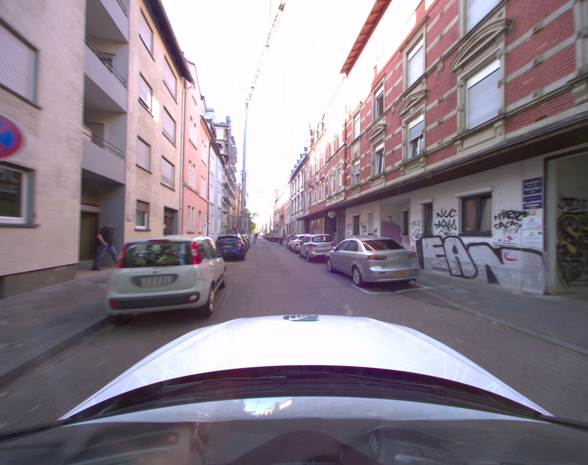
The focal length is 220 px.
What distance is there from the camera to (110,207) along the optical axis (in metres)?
8.59

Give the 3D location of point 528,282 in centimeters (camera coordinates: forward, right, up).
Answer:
(569, 595, -131)

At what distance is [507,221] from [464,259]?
177cm

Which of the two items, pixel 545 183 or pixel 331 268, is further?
pixel 331 268

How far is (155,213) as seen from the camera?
1139 centimetres

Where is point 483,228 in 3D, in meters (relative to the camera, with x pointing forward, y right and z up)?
(7.36, 6.22, 0.09)

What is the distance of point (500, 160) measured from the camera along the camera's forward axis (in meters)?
5.91

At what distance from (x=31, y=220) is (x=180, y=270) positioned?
4.59m

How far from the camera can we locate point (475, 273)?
7.01 m

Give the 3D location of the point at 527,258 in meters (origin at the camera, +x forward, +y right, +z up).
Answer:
(5.74, 5.98, -0.71)

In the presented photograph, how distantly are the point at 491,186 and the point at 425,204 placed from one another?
272cm

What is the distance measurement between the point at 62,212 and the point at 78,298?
2.64 metres

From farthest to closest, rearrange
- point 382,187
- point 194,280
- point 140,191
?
1. point 382,187
2. point 140,191
3. point 194,280

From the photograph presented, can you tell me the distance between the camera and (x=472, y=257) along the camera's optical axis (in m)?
7.11

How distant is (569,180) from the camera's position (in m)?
5.62

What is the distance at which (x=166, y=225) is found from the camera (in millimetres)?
13621

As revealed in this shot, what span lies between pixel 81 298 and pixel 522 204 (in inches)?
432

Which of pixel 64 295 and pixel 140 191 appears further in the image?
pixel 140 191

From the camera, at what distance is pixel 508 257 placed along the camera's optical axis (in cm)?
611

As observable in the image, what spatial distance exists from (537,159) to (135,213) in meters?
13.6

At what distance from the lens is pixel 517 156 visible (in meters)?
5.61

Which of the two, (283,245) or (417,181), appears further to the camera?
(283,245)

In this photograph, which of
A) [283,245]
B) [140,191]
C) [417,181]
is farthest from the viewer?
[283,245]
